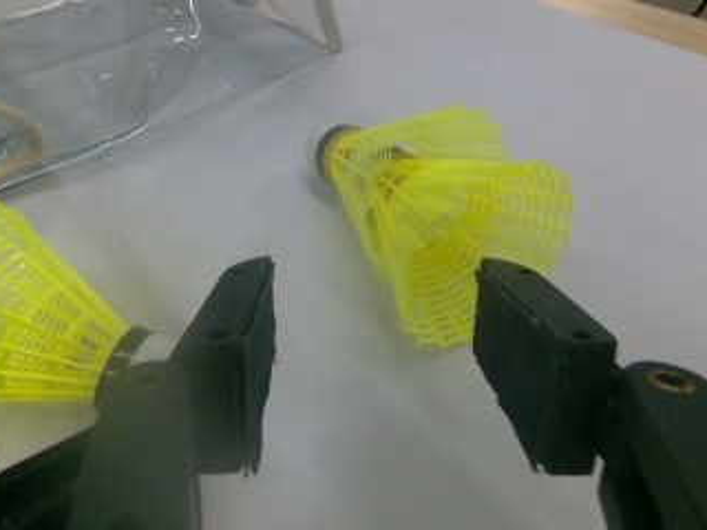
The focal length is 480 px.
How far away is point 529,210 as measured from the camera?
0.538 ft

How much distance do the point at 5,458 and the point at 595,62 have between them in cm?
33.1

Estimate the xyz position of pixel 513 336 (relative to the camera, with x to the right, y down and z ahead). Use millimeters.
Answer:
(28, 13, 85)

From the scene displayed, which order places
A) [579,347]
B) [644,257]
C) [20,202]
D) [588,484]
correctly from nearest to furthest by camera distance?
1. [579,347]
2. [588,484]
3. [644,257]
4. [20,202]

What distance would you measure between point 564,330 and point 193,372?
0.185 ft

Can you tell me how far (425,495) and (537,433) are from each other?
0.220ft

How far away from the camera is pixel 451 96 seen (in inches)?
10.33

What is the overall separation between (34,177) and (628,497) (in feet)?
0.839

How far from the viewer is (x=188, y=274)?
7.25 inches

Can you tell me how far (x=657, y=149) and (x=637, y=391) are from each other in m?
0.208

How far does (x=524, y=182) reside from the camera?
15.6 centimetres

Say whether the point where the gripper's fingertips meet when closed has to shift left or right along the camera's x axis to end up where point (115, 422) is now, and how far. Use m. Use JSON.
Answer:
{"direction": "left", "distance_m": 0.033}

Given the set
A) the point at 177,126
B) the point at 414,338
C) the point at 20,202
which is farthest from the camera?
the point at 177,126

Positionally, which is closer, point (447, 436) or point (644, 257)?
point (447, 436)

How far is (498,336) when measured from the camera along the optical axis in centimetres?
9.1

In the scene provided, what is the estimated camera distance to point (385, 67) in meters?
0.283

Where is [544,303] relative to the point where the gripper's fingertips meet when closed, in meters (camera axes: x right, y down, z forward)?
(0.028, 0.000, -0.031)

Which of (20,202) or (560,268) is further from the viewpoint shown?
(20,202)

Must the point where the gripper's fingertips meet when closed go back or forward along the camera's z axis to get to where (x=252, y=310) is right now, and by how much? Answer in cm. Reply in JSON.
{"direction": "back", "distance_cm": 2.9}

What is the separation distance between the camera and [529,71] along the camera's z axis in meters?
0.276

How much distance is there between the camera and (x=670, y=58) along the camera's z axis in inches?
11.08

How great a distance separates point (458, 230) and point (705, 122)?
16.0cm

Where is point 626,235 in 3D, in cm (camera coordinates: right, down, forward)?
(10.9, -1.2, 19.6)

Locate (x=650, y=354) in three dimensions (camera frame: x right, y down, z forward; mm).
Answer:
(98, 29, 162)

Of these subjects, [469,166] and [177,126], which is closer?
[469,166]

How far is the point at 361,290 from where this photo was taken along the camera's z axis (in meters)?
0.179

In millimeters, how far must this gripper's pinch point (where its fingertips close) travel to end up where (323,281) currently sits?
70
